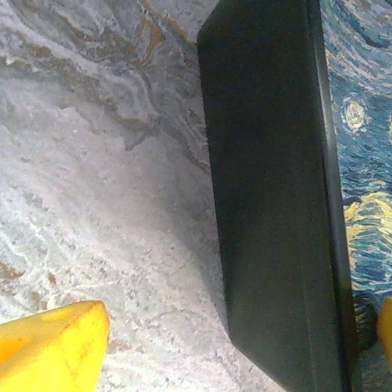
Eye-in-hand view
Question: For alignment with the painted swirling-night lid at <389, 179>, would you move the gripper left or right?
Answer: right

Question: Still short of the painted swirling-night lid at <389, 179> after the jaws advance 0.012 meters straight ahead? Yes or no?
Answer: yes

